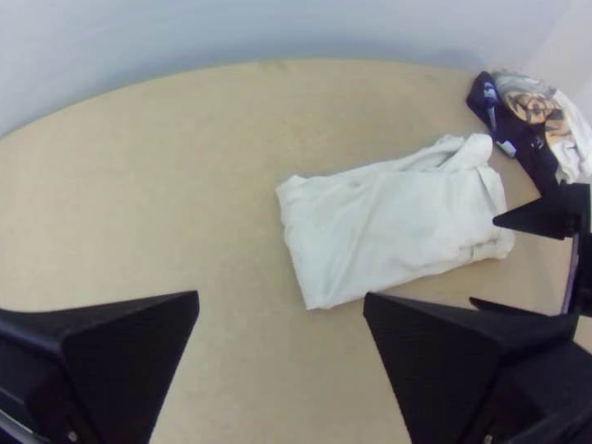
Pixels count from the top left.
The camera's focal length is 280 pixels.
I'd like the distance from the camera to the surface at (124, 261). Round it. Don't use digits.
Ten inches
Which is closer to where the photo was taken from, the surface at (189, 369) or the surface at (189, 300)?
The surface at (189, 300)
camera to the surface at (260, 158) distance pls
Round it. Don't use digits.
Thirteen inches
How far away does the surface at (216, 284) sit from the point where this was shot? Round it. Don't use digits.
Eleven inches
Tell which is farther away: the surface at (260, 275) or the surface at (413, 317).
The surface at (260, 275)
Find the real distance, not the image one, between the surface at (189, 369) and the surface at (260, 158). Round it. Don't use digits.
Ten inches
